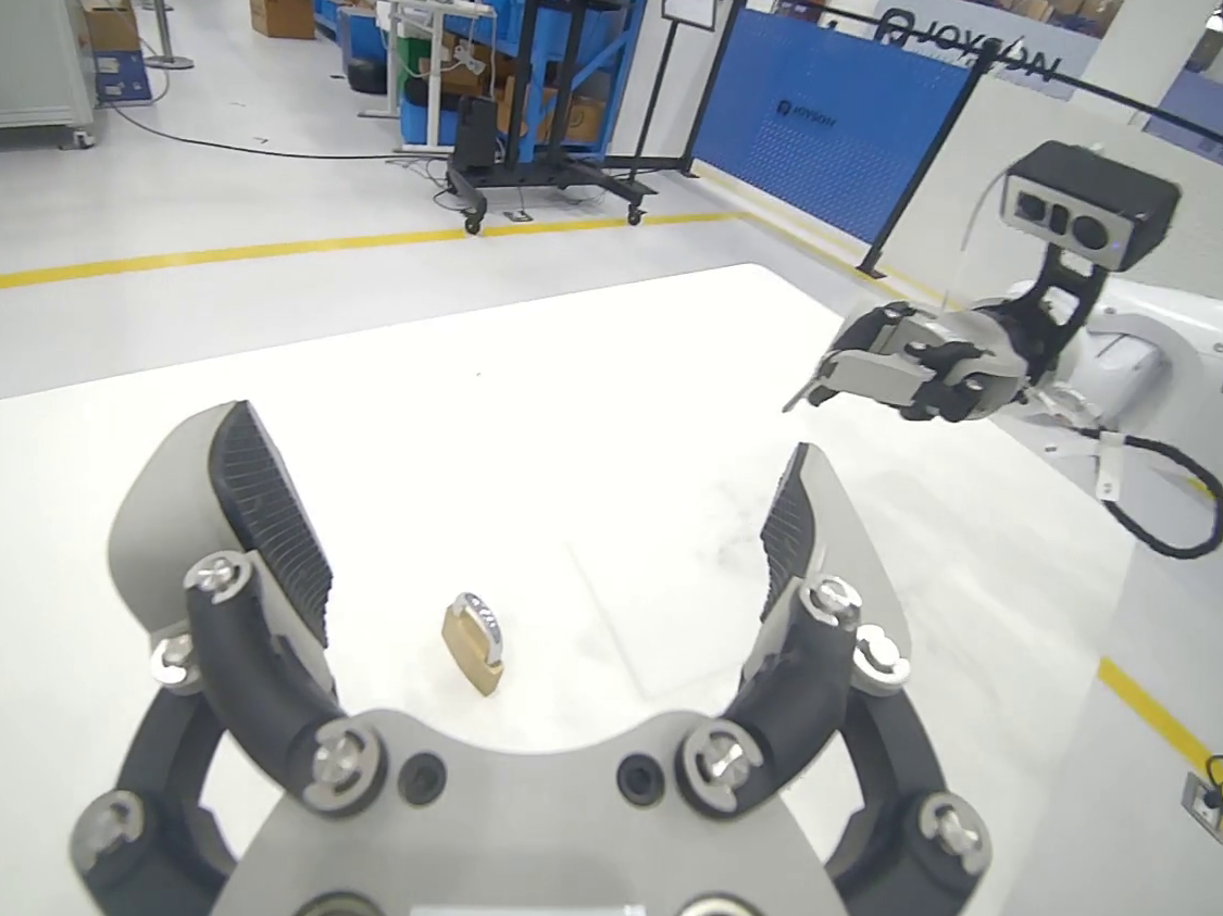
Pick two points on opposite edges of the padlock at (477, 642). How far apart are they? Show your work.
Actual size ≈ 4.5 cm
Edge pixels: (451, 603), (501, 677)
Size in pixels = √((501 - 451)² + (677 - 603)²) = 89 px
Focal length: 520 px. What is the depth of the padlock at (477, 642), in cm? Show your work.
Distance from the camera = focal length × actual size / size in pixels = 520 × 4.5 / 89 = 26.3 cm
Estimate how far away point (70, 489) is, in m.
0.309
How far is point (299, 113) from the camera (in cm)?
313.2
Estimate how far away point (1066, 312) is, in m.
0.277
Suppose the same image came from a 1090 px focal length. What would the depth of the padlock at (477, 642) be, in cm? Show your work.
Distance from the camera = focal length × actual size / size in pixels = 1090 × 4.5 / 89 = 55.1 cm
